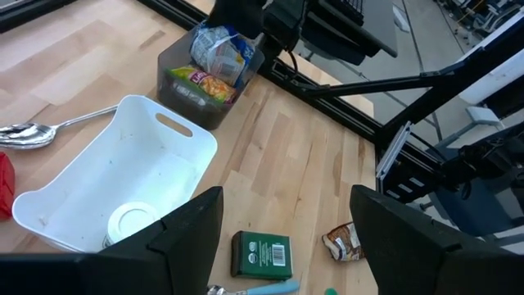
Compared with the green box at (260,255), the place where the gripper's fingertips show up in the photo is higher.
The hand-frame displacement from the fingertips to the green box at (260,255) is 1 inch left, 8 inches down and 8 inches forward.
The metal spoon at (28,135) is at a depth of 13 inches.
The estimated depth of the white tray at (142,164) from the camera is 15 inches.
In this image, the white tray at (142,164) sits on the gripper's left.
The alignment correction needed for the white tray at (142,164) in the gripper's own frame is 7 inches left and 4 inches down.
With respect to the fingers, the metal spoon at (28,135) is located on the left.
